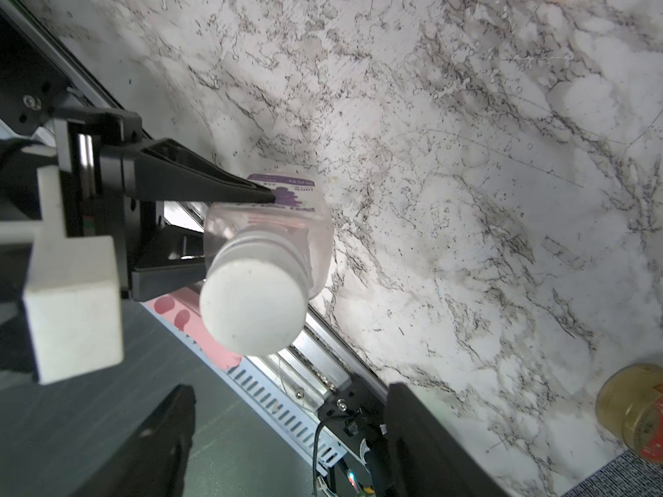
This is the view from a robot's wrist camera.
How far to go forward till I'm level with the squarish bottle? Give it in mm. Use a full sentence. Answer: The gripper's remaining advance to be level with the squarish bottle is 31 mm.
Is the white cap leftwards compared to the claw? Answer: yep
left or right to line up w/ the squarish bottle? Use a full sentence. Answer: Horizontally, the squarish bottle is offset from the gripper to the left.
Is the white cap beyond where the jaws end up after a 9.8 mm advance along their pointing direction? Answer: yep
